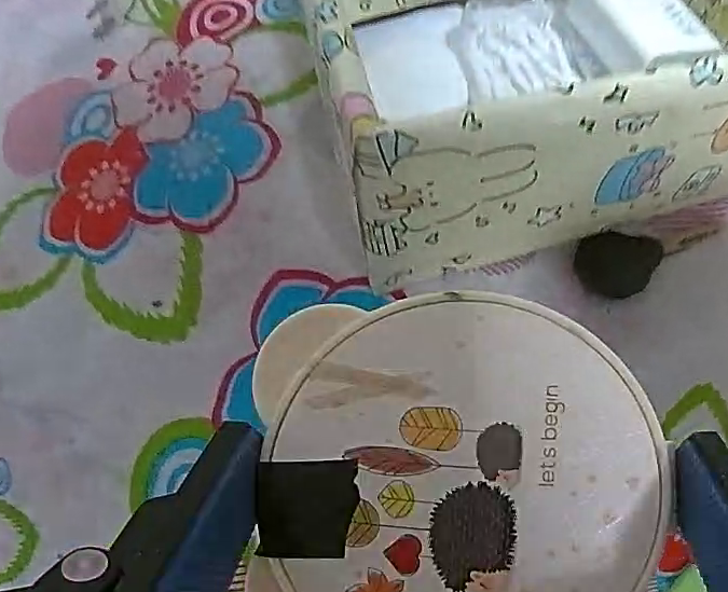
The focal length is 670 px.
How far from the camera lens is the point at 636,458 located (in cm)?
10.6

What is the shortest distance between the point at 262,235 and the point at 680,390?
17.9 centimetres

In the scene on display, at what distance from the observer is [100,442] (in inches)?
9.59

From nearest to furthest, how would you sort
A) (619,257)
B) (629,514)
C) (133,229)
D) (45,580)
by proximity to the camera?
(45,580)
(629,514)
(619,257)
(133,229)

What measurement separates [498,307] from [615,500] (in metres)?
0.040

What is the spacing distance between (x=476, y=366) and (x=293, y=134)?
209mm

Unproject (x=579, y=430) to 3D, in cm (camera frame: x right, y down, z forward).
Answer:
(3.7, 2.4, 10.9)

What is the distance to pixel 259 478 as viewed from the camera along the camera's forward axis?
11.4 cm

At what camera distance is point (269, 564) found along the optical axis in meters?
0.111

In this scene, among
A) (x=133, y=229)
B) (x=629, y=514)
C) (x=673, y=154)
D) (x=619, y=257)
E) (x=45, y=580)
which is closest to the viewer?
(x=45, y=580)

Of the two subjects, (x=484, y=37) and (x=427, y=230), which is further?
(x=484, y=37)

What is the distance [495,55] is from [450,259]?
0.106 metres

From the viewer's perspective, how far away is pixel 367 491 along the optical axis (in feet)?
0.364

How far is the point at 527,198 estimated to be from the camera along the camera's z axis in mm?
212

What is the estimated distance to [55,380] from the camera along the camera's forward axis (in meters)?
0.257

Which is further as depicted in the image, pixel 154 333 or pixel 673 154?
pixel 154 333

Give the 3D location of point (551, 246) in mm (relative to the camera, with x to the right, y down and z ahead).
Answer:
(76, -20, 260)

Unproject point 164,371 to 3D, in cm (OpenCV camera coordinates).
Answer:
(-8.0, 3.0, 25.4)

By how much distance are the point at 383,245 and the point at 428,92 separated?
0.283ft

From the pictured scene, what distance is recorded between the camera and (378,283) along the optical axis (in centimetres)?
24.7

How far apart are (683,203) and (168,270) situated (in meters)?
0.216

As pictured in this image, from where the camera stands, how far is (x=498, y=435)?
110 mm

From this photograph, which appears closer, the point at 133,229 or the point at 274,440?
the point at 274,440
